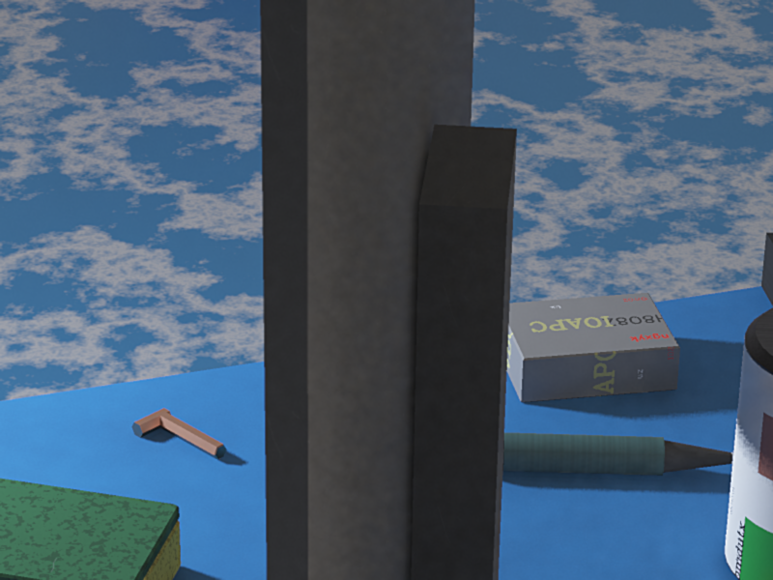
how about the hex key located at x=179, y=431, is it farther than 50 centimeters from the camera
Format: JSON

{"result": true}

Find the distance between the marker located at x=605, y=454 and the camera. Report lengths in centimeters. Format: JSON

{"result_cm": 110}

which one closer to camera, the surface at x=129, y=243 or the box located at x=590, y=348? Format: JSON

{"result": "box located at x=590, y=348"}

